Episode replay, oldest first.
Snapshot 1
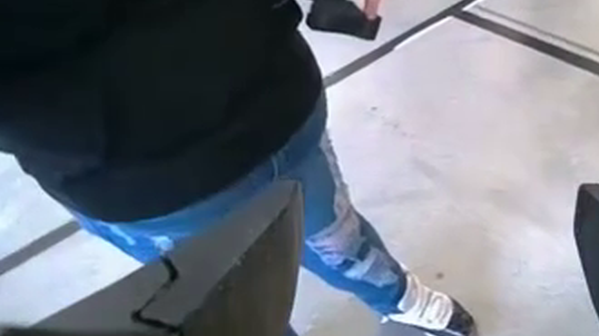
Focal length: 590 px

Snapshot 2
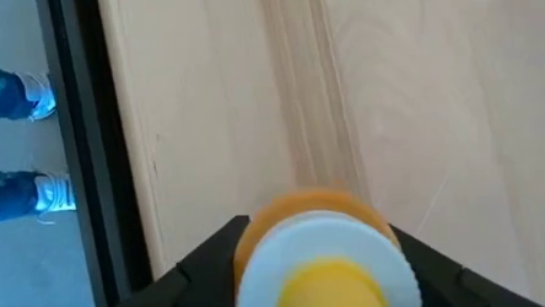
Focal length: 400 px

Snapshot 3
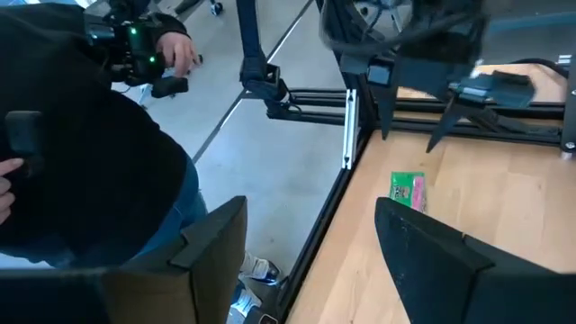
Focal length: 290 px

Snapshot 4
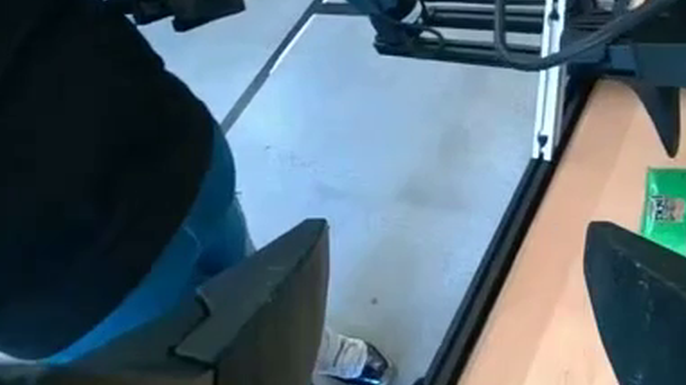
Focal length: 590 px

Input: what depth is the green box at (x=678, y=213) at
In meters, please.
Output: 0.33 m.
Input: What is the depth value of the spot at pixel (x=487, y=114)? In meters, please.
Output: 1.73 m.
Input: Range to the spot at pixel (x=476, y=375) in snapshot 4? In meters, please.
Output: 0.47 m.
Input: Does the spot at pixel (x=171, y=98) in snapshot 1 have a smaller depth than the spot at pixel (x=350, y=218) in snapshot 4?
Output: Yes.
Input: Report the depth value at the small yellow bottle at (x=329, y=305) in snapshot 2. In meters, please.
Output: 0.06 m.
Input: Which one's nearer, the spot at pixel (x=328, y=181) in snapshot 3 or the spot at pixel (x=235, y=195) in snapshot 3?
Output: The spot at pixel (x=328, y=181) in snapshot 3.
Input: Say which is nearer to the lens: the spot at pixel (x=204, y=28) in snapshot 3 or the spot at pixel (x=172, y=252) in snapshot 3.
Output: The spot at pixel (x=172, y=252) in snapshot 3.
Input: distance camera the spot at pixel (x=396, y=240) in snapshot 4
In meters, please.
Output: 1.64 m.
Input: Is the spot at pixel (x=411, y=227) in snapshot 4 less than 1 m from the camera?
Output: No.
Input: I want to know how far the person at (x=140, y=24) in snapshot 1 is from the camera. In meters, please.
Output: 0.55 m.
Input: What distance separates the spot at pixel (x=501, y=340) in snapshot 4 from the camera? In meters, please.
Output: 0.48 m.
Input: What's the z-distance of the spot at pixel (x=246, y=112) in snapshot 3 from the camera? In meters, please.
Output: 2.41 m.
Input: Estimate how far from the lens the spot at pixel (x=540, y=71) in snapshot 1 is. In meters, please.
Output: 2.13 m.
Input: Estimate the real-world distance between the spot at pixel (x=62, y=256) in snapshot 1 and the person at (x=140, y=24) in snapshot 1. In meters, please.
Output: 1.62 m.
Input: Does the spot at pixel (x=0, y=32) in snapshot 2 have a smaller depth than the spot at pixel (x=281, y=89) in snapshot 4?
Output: Yes.
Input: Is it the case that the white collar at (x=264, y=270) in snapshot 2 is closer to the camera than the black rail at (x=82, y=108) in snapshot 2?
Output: Yes.
